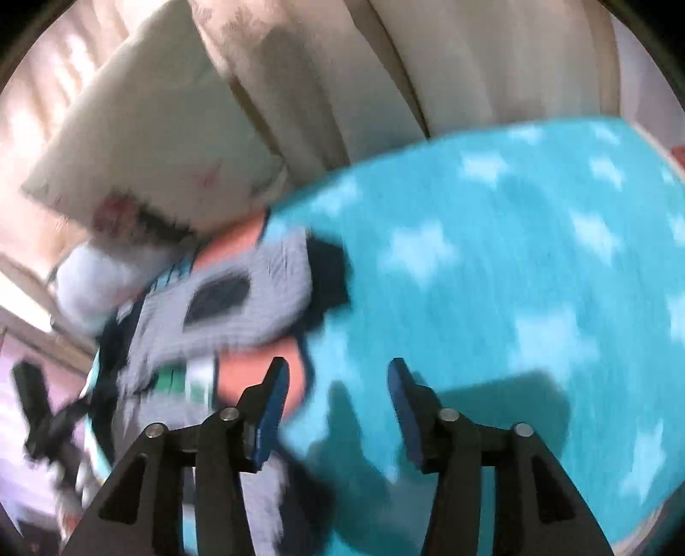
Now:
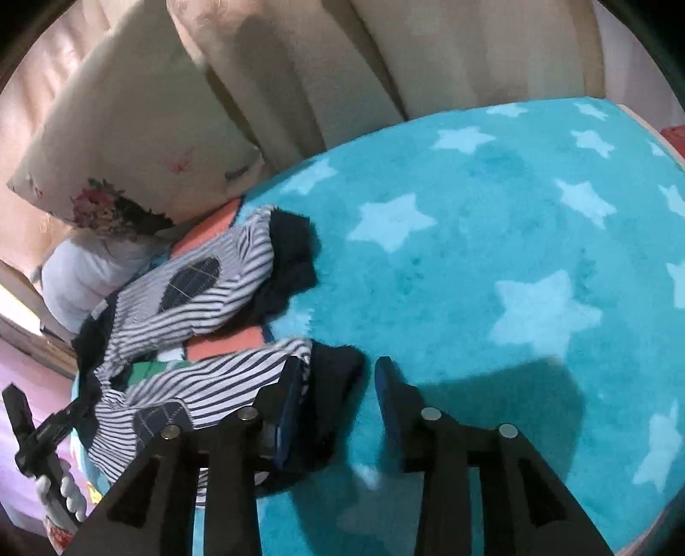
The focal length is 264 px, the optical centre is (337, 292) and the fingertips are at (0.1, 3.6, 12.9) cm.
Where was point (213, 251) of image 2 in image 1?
[245, 268]
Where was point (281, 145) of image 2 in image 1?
[305, 157]
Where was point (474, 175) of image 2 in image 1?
[495, 204]
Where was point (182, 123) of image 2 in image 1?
[207, 138]
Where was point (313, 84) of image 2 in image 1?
[338, 99]
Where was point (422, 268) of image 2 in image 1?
[448, 297]
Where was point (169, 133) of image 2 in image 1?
[195, 148]
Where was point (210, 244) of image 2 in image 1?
[240, 260]
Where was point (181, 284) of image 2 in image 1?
[210, 297]
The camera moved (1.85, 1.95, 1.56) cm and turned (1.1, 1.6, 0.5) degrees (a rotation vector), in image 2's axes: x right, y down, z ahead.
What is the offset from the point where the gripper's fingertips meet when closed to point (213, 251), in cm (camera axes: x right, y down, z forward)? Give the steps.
Match in image 1: (245, 268)
Lens distortion: too large to triangulate
Depth ≈ 24.3 cm
Right of the camera ≈ -12.4 cm
Down from the camera ≈ -4.1 cm
Offset = (right, down, depth) - fingertips = (-12.4, -4.1, 24.3) - (0.1, 3.6, 12.9) = (-12.5, -7.7, 11.4) cm
Between the fingers? no
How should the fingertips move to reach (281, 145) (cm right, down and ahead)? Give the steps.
Match in image 1: (305, 157)
Lens distortion: too large to triangulate
Depth ≈ 27.2 cm
Right of the camera ≈ -6.6 cm
Down from the camera ≈ -17.3 cm
Offset = (right, down, depth) - fingertips = (-6.6, -17.3, 27.2) - (0.1, 3.6, 12.9) = (-6.7, -20.9, 14.3) cm
Between the fingers? no
